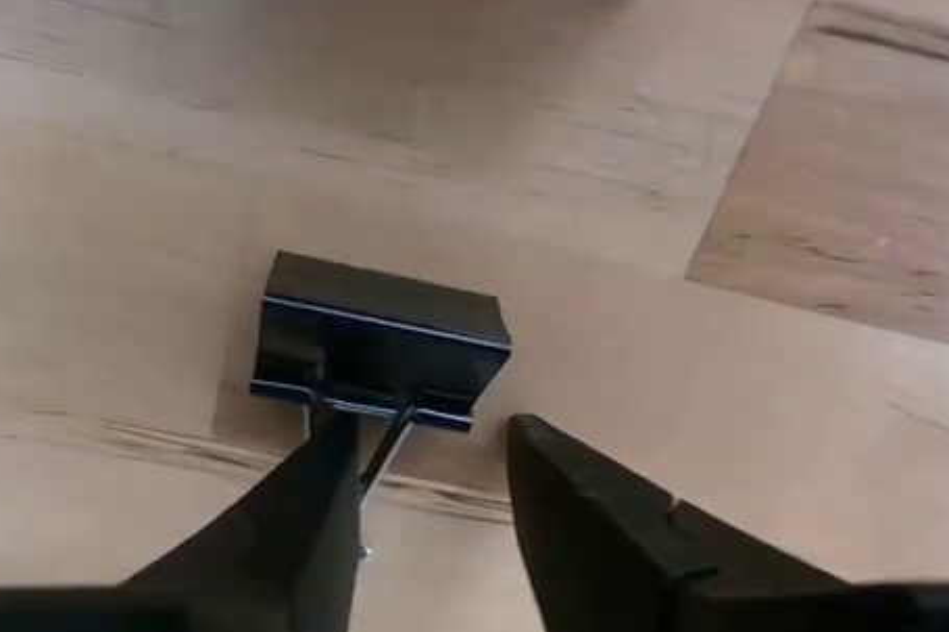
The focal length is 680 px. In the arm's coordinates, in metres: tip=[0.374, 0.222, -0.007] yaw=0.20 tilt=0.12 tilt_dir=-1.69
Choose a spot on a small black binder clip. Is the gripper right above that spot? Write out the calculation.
Small black binder clip: pixel (384, 336)
Where the gripper would land: (444, 431)
Gap right in the image: about -0.010 m
Gap up in the image: about 0.022 m
Image right, in the arm's axes = (cos(yaw), sin(yaw)) = (cos(0.20), sin(0.20)) = (0.980, 0.199)
Image up, in the arm's axes = (-sin(yaw), cos(yaw)) = (-0.199, 0.980)
Move = gap right * image right + gap up * image up = -0.010 * (0.980, 0.199) + 0.022 * (-0.199, 0.980) = (-0.014, 0.020) m
Target = tip + move = (0.374, 0.222) + (-0.014, 0.020) = (0.360, 0.242) m
Length of the move = sqrt((-0.014)^2 + 0.020^2) = 0.024 m
Lined up (within 0.02 m)? 0.024 >= 0.02, so no
